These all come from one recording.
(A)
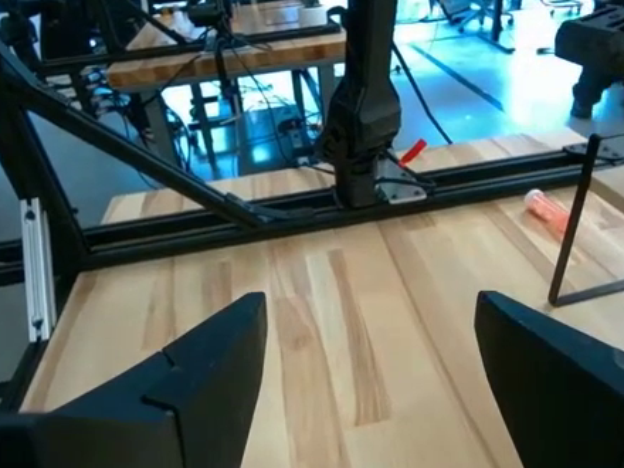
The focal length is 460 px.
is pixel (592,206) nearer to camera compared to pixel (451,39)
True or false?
true
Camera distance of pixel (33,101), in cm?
roughly 46.1 centimetres
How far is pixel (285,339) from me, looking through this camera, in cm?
roughly 44.2 centimetres
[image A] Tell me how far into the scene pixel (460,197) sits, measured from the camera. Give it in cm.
roughly 59.2 centimetres
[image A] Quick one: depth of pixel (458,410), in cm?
roughly 35.6 centimetres
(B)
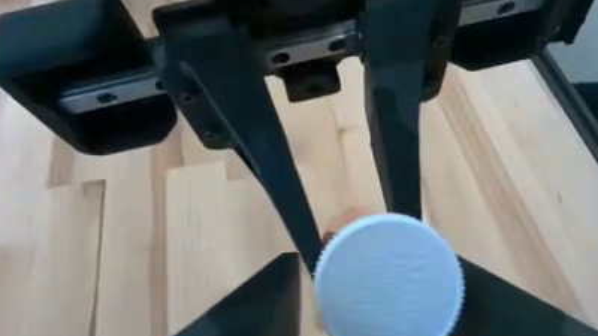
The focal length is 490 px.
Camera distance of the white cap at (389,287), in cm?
roughly 8.0 centimetres
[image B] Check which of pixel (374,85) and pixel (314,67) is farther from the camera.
pixel (314,67)
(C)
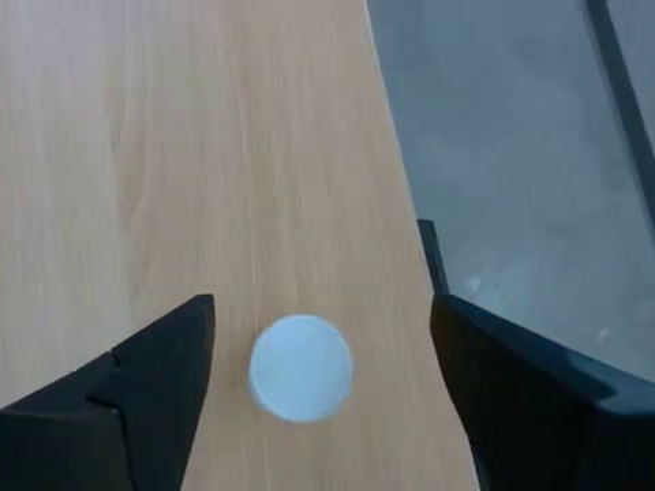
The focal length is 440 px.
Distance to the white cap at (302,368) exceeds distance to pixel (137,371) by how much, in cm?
roughly 4.8 centimetres
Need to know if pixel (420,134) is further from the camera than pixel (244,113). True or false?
true
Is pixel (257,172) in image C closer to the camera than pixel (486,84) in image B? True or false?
true
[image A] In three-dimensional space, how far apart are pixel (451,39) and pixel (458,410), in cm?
roughly 456.4 centimetres
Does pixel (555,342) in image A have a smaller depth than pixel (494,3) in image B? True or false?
true
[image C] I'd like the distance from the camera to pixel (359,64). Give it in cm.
roughly 20.0 centimetres
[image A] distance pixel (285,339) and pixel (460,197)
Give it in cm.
roughly 30.5 centimetres
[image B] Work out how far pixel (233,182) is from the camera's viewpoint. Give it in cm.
roughly 35.6 centimetres
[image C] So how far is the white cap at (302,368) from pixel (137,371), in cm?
roughly 5.4 centimetres
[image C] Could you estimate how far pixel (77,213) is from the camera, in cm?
roughly 16.8 centimetres
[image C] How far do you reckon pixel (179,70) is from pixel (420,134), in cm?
roughly 113.2 centimetres
